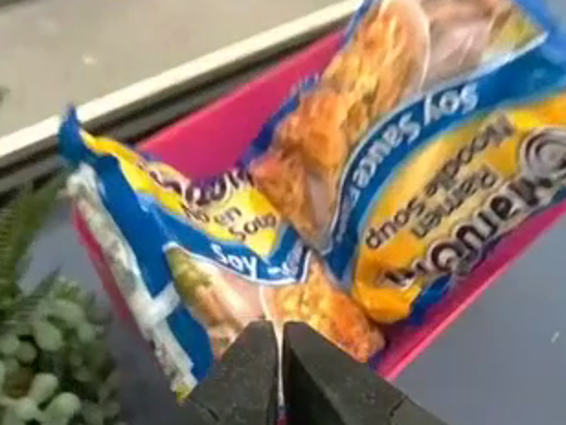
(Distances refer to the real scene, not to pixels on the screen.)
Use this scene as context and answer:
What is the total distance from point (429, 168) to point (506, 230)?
0.126ft

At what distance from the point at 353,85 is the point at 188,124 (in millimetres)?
66

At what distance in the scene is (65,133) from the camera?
0.185 m

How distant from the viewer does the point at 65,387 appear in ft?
0.621

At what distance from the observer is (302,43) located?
35.2cm

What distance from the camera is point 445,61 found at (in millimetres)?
221

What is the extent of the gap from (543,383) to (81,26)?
1.426 metres

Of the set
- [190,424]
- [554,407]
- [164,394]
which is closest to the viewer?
[190,424]

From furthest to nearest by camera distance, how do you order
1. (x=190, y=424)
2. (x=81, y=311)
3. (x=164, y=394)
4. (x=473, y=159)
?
(x=164, y=394), (x=473, y=159), (x=81, y=311), (x=190, y=424)

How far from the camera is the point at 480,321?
0.969 ft

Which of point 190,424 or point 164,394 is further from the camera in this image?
point 164,394

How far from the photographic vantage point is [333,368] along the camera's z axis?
84 millimetres

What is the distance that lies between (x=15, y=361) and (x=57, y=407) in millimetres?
21

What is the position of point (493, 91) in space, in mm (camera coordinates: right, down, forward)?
(73, -42, 218)

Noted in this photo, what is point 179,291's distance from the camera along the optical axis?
0.558 ft

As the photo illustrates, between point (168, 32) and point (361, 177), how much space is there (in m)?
1.371

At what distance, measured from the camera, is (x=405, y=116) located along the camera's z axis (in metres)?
0.228

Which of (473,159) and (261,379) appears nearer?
(261,379)

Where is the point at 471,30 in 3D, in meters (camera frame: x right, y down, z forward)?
(0.065, -0.063, 0.219)

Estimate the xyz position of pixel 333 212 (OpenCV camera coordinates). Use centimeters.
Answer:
(2.0, 0.0, 24.8)

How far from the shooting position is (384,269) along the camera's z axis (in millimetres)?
245

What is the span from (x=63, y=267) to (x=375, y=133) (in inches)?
5.88
